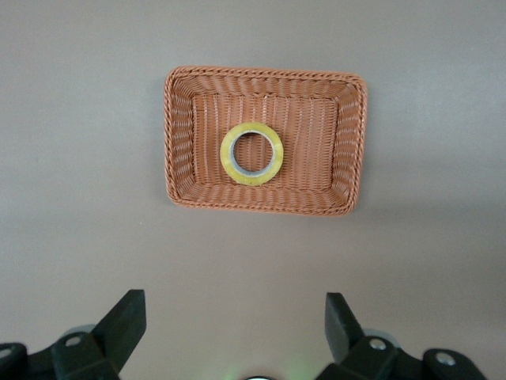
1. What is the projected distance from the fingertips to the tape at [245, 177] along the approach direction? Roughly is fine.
Around 40 centimetres forward.
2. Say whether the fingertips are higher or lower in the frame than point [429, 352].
The fingertips are higher in the frame.
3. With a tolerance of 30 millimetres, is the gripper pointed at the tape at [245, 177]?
No.
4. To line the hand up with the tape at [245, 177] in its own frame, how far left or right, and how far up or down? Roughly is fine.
You'd move 1 centimetre left and 6 centimetres up.
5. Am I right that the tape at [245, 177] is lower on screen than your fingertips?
No.
